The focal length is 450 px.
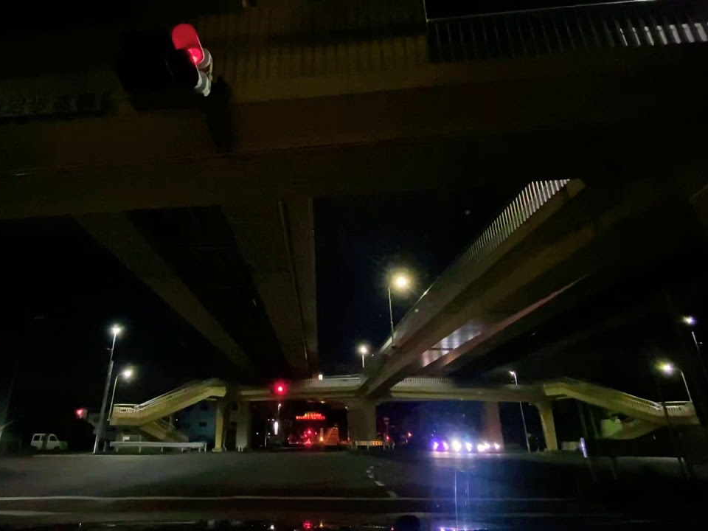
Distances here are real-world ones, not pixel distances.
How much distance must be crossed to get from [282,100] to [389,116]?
143 centimetres

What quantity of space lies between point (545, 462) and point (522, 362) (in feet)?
55.5

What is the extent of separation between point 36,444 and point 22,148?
118ft

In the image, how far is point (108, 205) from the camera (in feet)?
23.8

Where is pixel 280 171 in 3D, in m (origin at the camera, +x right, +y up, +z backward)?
(-1.12, 1.42, -6.69)

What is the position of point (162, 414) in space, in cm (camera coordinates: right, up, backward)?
(-1956, -1524, -4413)

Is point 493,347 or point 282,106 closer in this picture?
point 282,106

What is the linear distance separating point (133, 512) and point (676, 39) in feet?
31.3

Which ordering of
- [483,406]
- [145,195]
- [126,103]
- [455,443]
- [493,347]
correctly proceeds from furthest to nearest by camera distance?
[483,406], [455,443], [493,347], [145,195], [126,103]

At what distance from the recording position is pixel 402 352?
27.1 metres

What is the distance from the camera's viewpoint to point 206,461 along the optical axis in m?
16.7

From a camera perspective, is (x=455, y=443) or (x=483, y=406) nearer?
(x=455, y=443)

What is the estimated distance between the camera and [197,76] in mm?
4381

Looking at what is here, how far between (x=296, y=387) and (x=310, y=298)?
31.4m

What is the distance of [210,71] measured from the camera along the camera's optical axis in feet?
16.5

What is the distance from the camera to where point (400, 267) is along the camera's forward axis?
18.8 metres

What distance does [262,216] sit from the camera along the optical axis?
9600 millimetres

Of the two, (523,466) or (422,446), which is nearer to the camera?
(523,466)

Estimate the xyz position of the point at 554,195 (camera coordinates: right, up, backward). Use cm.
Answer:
(413, 147, -988)

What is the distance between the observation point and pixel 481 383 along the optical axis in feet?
160

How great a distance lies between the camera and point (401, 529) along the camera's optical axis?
4.00 meters

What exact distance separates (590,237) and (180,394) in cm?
4397

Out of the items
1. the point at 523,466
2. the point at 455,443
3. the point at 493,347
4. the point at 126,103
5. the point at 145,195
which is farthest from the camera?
the point at 455,443
